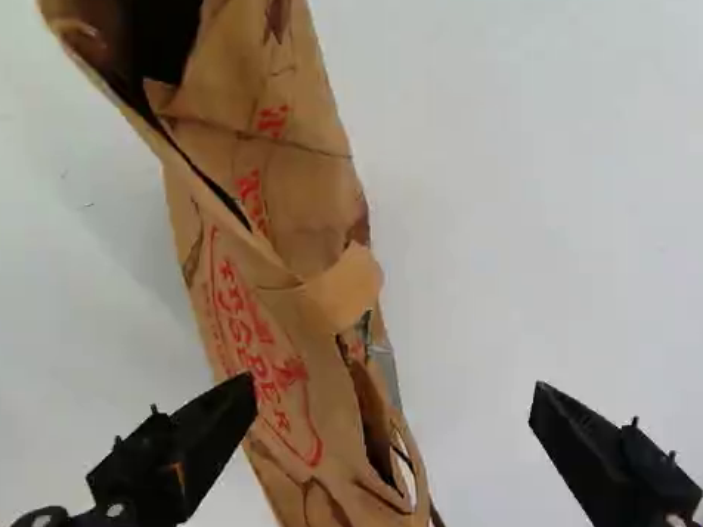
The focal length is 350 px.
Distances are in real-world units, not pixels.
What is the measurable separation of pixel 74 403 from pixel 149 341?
0.11 meters

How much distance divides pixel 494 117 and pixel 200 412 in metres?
0.48

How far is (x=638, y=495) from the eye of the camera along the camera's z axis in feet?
0.30

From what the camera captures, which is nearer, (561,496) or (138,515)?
(138,515)

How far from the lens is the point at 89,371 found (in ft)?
1.34

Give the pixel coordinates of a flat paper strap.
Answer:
(343, 288)

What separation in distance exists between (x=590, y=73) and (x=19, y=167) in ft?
2.24

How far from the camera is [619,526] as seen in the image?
9.4 cm

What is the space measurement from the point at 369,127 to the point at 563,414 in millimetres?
385

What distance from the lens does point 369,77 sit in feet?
1.42

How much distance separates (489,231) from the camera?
494 mm

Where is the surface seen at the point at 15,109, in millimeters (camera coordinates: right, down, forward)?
(-306, -138, 371)

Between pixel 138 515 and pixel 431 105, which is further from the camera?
pixel 431 105

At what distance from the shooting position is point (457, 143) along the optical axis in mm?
467

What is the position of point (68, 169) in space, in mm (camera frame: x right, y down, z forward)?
(-272, -89, 386)

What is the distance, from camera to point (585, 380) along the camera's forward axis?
22.82 inches

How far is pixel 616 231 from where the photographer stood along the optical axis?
1.791 feet

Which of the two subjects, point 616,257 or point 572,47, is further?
point 616,257
